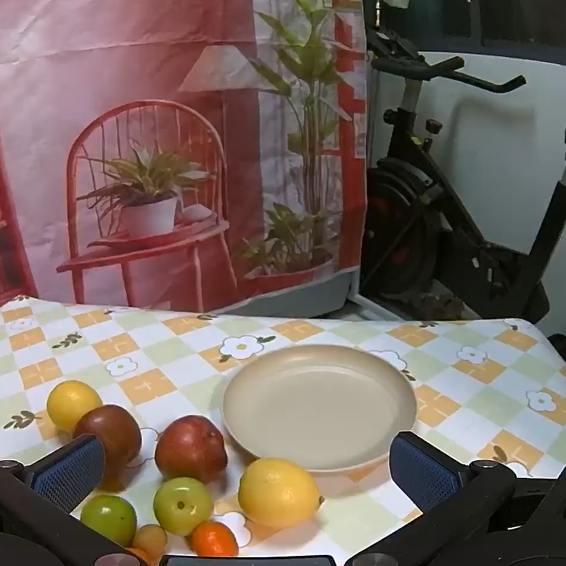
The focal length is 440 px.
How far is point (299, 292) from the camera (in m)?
1.406
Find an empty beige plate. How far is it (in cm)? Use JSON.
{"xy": [405, 392], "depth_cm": 43.5}
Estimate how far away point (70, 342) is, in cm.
60.5
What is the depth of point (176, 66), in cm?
89.0
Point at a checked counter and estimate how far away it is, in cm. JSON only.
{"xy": [473, 392], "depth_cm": 45.4}
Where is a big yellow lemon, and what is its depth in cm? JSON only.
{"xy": [277, 491], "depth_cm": 30.8}
